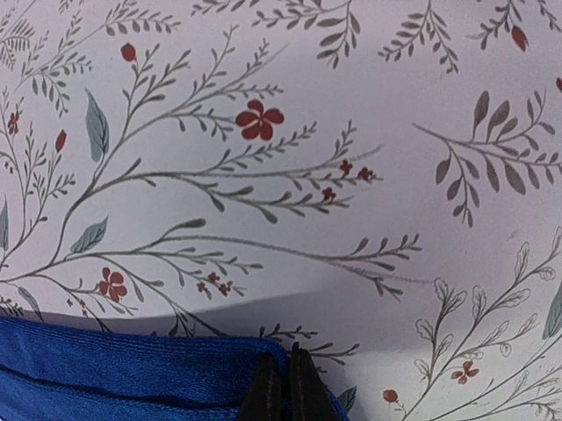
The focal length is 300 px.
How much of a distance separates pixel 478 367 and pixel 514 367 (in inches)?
0.85

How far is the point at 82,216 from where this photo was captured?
109mm

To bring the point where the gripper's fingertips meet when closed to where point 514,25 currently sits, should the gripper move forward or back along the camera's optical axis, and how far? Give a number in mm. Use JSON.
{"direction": "back", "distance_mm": 17}

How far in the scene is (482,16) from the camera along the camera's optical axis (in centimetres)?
7.8

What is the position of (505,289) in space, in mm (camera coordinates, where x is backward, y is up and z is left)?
(-89, -31, -85)

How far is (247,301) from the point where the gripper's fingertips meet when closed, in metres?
0.025

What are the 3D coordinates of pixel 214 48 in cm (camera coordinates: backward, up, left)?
(-9.4, 5.6, 2.4)

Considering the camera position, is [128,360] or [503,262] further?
[128,360]

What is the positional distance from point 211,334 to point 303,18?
12.0cm

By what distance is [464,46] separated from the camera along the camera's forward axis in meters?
0.082

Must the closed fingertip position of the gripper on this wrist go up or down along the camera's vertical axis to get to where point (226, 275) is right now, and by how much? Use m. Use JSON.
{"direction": "up", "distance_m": 0.029}

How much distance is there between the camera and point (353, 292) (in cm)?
9.7

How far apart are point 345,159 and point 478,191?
1.90 inches

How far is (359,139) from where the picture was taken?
0.299 feet

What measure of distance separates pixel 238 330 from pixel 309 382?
0.133 ft

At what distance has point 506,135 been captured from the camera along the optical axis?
0.273 ft

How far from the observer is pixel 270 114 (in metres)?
0.094

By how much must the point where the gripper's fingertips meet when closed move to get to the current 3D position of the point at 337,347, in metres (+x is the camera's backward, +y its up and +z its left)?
(-0.007, 0.001, -0.019)

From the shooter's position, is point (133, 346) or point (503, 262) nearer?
point (503, 262)

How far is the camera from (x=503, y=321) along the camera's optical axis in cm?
9.0

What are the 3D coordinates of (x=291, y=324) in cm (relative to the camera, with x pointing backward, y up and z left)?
(-10.1, -4.1, -0.3)

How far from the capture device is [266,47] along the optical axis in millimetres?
91

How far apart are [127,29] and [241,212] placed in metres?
0.090

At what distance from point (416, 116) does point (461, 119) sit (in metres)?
0.017
